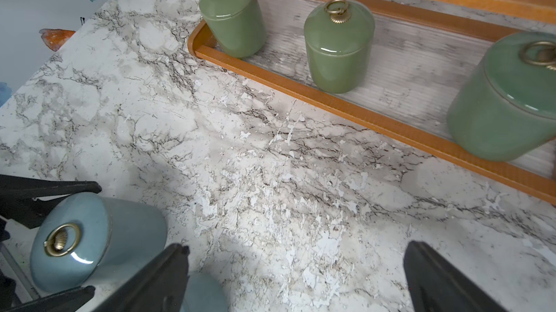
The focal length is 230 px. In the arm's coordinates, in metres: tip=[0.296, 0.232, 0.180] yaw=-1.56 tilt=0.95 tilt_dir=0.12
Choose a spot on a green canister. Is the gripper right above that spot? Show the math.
Green canister: at (540, 85)
Spot straight below the gripper: (321, 257)
Gap right in the image ≈ 0.167 m
Gap up in the image ≈ 0.103 m
Image right, in the arm's axes = (cos(yaw), sin(yaw)) = (cos(-1.56), sin(-1.56)) = (0.011, -1.000)
Image up, in the arm's axes = (-sin(yaw), cos(yaw)) = (1.000, 0.011)
Move = gap right × image right + gap up × image up = 0.167 × (0.011, -1.000) + 0.103 × (1.000, 0.011) = (0.105, -0.166) m
New position = tip + move = (0.296, 0.232) + (0.105, -0.166) = (0.401, 0.066) m
Distance to move = √(0.105² + (-0.166)²) = 0.196 m
Lined up (within 0.02 m)? 0.196 ≥ 0.02, so no
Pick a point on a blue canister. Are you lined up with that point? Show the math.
Blue canister: at (100, 237)
Spot straight below the gripper: (321, 257)
Gap right in the image ≈ -0.189 m
Gap up in the image ≈ 0.013 m
Image right, in the arm's axes = (cos(yaw), sin(yaw)) = (cos(-1.56), sin(-1.56)) = (0.011, -1.000)
Image up, in the arm's axes = (-sin(yaw), cos(yaw)) = (1.000, 0.011)
Move = gap right × image right + gap up × image up = -0.189 × (0.011, -1.000) + 0.013 × (1.000, 0.011) = (0.011, 0.189) m
New position = tip + move = (0.296, 0.232) + (0.011, 0.189) = (0.307, 0.421) m
Distance to move = √(0.011² + 0.189²) = 0.189 m
Lined up (within 0.02 m)? 0.189 ≥ 0.02, so no
